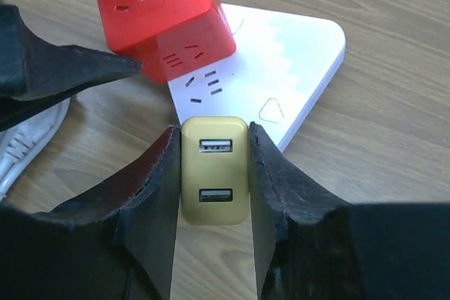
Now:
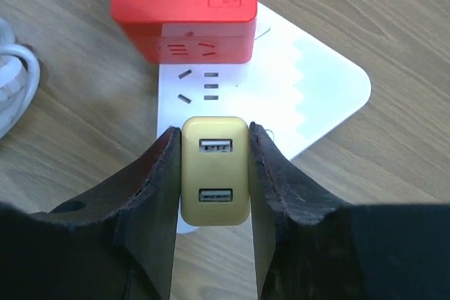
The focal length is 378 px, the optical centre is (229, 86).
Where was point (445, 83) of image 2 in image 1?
[434, 39]
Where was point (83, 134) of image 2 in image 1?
[109, 134]
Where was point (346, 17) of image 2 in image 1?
[324, 0]
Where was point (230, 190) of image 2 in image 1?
moved
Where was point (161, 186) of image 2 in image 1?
on the gripper
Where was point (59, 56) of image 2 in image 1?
hidden
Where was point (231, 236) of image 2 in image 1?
hidden
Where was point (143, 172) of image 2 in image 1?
on the gripper
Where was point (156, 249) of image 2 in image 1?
on the gripper
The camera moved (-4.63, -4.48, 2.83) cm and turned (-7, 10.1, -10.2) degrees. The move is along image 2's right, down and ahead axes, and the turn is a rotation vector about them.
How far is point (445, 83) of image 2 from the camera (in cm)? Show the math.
Match in image 1: (434, 39)
Lens distortion: small
Corrected for the turn = (434, 39) rotated by (7, -10.1, 10.2) degrees = (366, 26)
Disparity in x = 366 - 445 = -79 px
Pixels from centre = 366 - 229 = 137 px
Depth = (focal length × move right - pixels from centre × move ahead) / disparity = (378 × (-4.63) - 137 × 2.83) / (-79) = (-1750.14 - 387.71) / (-79) = -2137.85 / (-79) = 27.1 cm
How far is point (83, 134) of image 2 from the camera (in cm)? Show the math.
Match in image 1: (109, 134)
Lens distortion: small
Corrected for the turn = (109, 134) rotated by (7, -10.1, 10.2) degrees = (28, 60)
Disparity in y = 60 - 134 = -74 px
Pixels from centre = 60 - 86 = -26 px
Depth = (focal length × move down - pixels from centre × move ahead) / disparity = (378 × (-4.48) - (-26) × 2.83) / (-74) = (-1693.44 - (-73.58)) / (-74) = -1619.86 / (-74) = 21.9 cm
